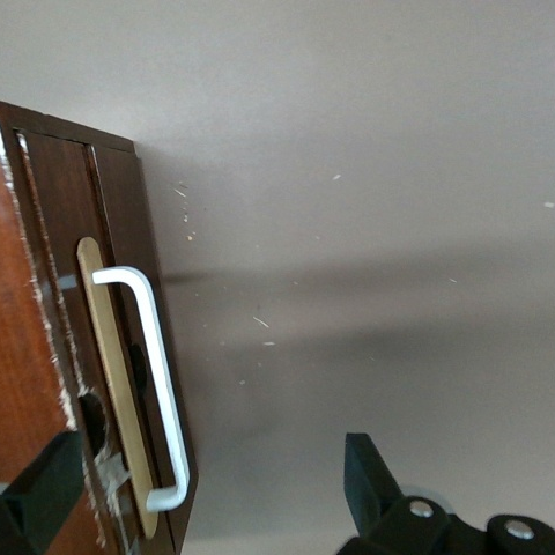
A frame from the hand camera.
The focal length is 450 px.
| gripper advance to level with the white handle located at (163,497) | 11.4 cm |
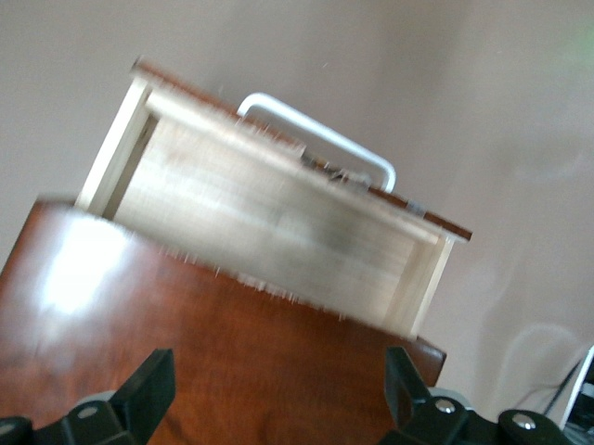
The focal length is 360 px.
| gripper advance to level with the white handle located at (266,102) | 32.3 cm |
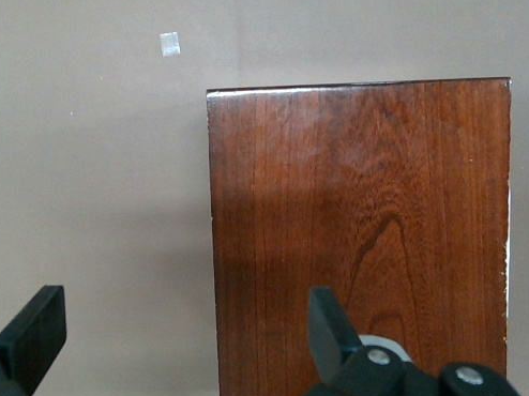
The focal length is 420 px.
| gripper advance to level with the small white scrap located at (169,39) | 41.1 cm |
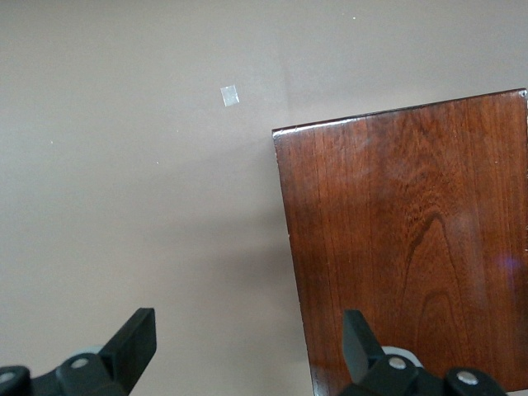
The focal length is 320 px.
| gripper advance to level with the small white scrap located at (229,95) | 37.4 cm |
